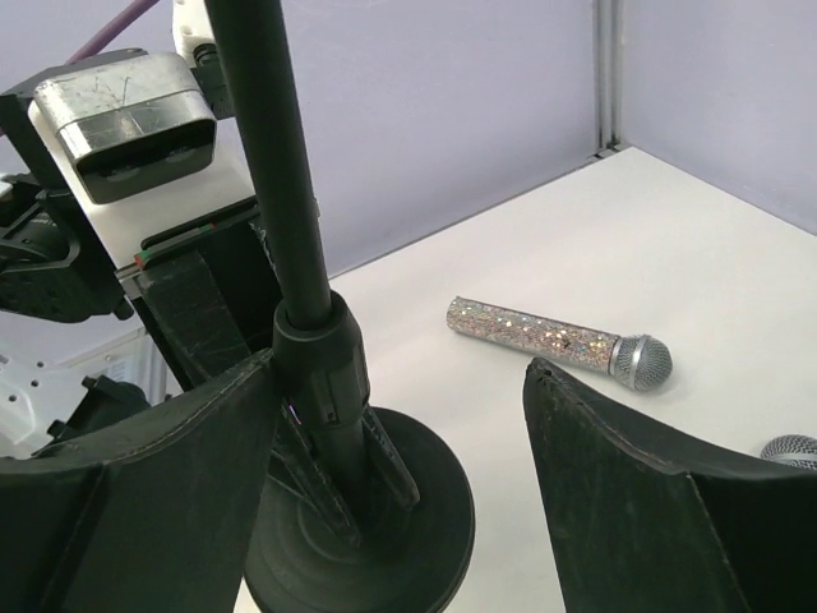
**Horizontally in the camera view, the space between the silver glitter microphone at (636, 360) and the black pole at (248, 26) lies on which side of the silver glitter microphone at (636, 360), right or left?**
left

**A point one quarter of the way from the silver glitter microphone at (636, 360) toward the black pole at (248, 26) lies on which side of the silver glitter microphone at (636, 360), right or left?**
left

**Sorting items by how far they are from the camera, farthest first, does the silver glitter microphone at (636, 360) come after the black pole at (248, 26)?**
no

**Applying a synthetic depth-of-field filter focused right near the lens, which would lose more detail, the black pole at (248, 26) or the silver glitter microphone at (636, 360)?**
the silver glitter microphone

